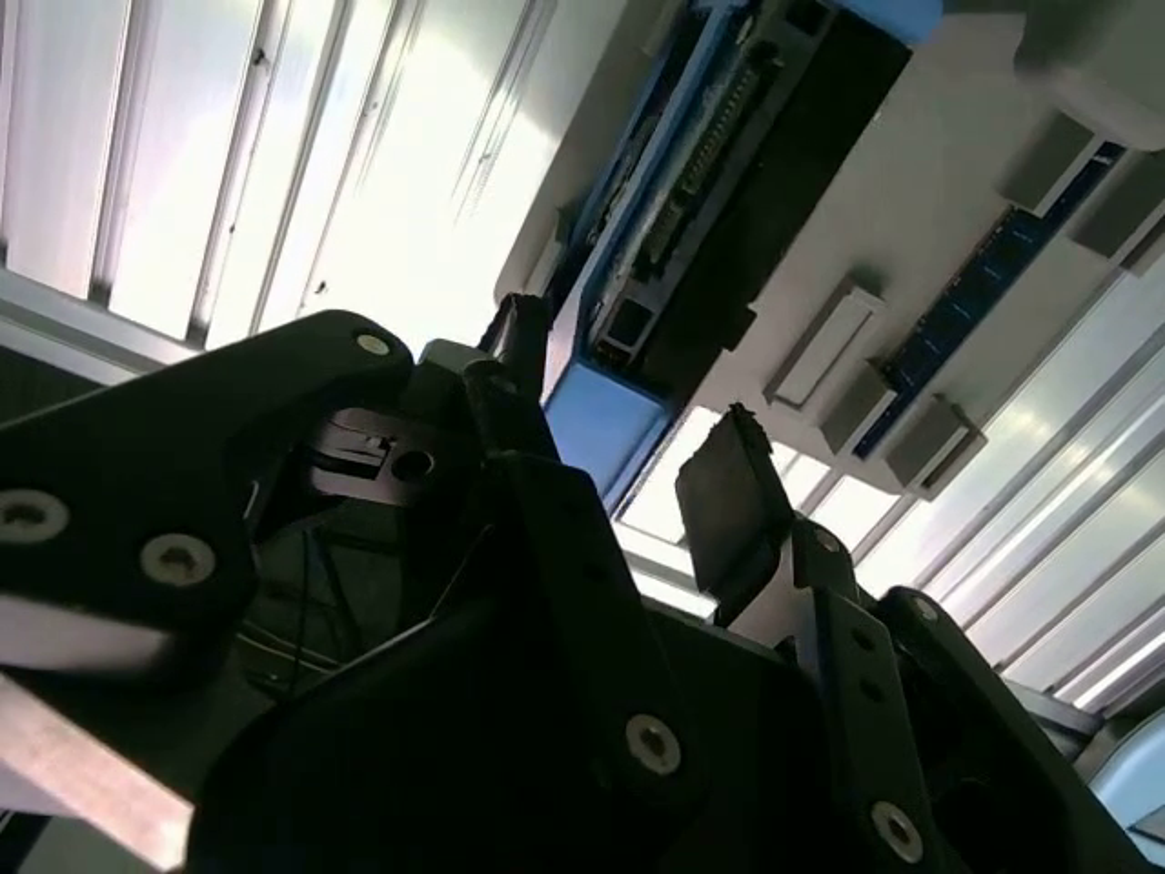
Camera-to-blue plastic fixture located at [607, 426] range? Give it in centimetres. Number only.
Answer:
13.6
